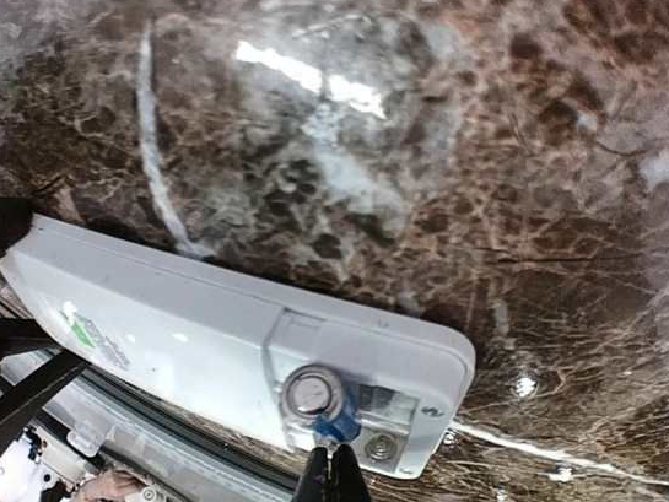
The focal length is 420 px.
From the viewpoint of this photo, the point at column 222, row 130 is 0.062 metres away.
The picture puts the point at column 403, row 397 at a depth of 0.069 metres.
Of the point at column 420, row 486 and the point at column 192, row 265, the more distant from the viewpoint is the point at column 420, row 486.
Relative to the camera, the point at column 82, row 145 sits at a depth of 0.076 metres.
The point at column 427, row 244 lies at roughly 0.064 metres from the camera.
